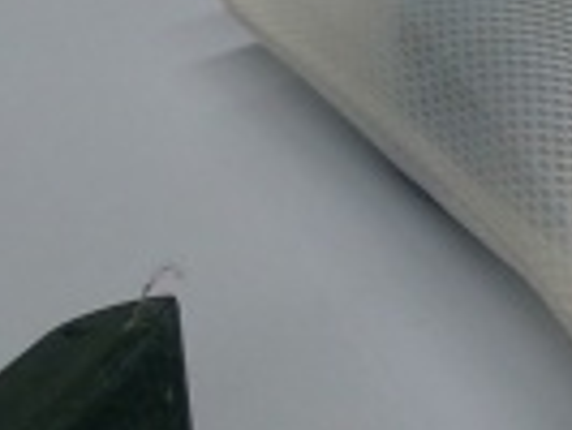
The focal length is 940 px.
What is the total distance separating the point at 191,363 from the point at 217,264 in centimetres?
3.6

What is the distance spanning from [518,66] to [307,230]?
8.0 cm

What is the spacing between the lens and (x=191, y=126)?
326mm

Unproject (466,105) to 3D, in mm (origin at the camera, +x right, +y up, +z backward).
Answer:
(50, 30, -255)

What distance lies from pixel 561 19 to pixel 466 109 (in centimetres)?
3.7

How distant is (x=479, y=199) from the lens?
0.251 meters

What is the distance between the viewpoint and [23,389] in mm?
81

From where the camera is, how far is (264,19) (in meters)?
0.320

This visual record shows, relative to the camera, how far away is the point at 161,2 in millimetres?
384

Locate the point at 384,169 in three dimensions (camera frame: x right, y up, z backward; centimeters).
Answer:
(3.2, 1.4, -30.2)

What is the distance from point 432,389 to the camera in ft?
0.782

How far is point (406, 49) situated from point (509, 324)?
0.085m

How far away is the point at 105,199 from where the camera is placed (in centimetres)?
30.3

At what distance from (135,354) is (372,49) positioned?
0.211 m

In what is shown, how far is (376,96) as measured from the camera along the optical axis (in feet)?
0.924

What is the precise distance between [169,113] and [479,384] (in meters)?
0.151

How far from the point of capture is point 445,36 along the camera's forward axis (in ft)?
0.869

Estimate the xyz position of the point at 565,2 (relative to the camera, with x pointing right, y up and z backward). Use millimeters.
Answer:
(79, 61, -259)
